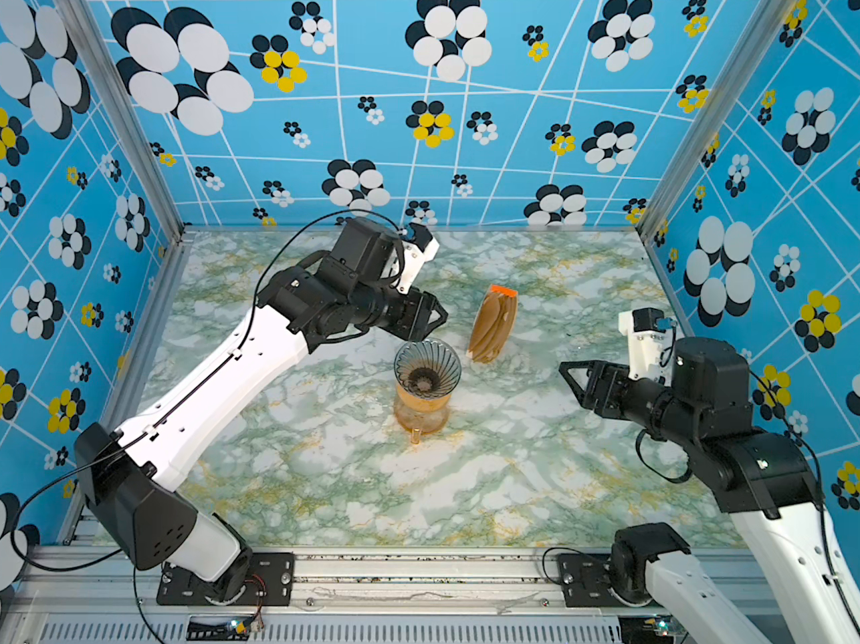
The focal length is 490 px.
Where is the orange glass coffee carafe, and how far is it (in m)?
(426, 423), 0.916 m
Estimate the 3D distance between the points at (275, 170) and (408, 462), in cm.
70.4
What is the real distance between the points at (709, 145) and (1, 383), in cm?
135.5
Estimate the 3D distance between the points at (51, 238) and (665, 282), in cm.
128.8
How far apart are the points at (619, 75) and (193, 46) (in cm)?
81.9
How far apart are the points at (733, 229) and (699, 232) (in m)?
0.096
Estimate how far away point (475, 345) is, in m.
0.991
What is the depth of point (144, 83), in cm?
97.2
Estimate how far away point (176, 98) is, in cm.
99.9
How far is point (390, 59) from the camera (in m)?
0.944
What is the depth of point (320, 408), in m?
0.931
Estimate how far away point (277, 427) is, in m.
0.911
